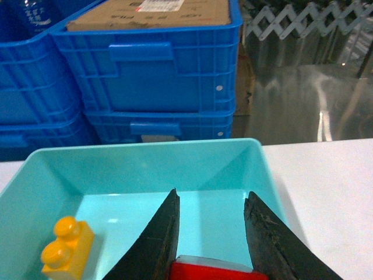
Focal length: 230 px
From where this photo was taken, how far away is the point at [118, 202], in centimetres? Digits only. Answer: 37.0
What's the length of the vector from the red block located at [218, 269] to the blue box located at [244, 153], in centimetres? Digits only. Answer: 26.4
Does the yellow brick located at [66, 249] lie beyond 44 cm of the camera? Answer: No
Please report the distance between the lens and the point at [197, 125]. In centimetres, please. Digits only. Answer: 47.4
Relative to the camera, is the red block located at [218, 269] nearer than the blue box located at [244, 153]? Answer: Yes
Pick the farther one: the point at [306, 23] or the point at [78, 81]. Answer: point at [306, 23]
